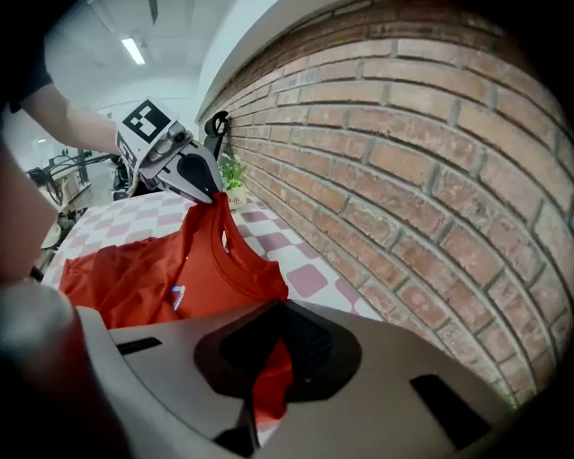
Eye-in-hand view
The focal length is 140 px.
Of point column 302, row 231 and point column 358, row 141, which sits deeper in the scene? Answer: Point column 302, row 231
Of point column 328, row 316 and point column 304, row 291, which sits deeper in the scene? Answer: Point column 304, row 291
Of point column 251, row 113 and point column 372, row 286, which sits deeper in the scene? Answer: Point column 251, row 113
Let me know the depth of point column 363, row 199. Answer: 243 mm
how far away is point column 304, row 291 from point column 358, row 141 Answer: 315 mm
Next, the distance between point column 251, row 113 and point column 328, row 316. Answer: 766 mm
